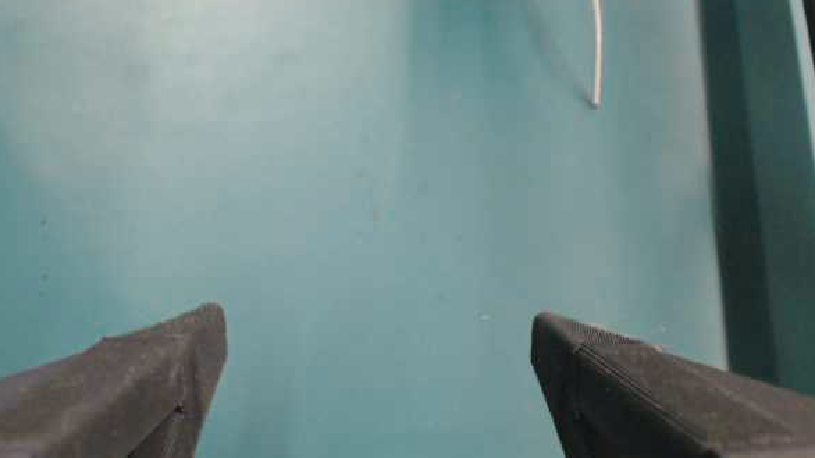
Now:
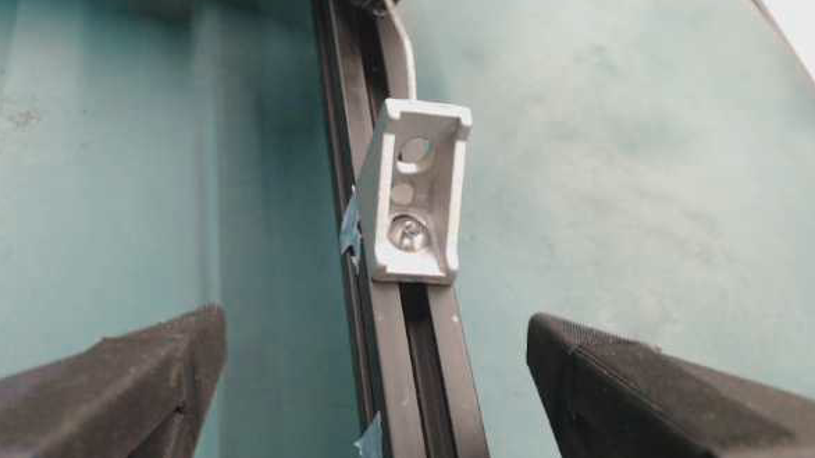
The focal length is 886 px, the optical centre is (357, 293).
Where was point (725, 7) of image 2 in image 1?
out of view
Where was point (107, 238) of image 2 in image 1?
[615, 50]
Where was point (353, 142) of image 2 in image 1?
out of view
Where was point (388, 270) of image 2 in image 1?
out of view
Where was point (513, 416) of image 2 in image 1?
out of view
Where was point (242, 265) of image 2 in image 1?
[720, 75]
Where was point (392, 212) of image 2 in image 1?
out of view
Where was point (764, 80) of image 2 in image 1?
out of view
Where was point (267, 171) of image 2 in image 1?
out of view
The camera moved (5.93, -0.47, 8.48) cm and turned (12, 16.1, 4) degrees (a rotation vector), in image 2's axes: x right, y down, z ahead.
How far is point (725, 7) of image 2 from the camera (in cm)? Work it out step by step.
Match in image 1: out of view, so can't triangulate
Depth ~ 38.2 cm
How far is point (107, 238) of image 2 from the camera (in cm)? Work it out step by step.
Match in image 1: (615, 50)
Lens distortion: small
Corrected for the turn = (615, 50) rotated by (-12, -16.1, -4) degrees = (344, 240)
Shift in x = 344 - 107 = 237 px
Pixels from centre = 344 - 357 = -13 px
Depth = (focal length * move right - pixels from centre * move ahead) / shift = (886 * 5.93 - (-13) * 8.48) / 237 = (5253.98 - (-110.24)) / 237 = 5364.22 / 237 = 22.6 cm
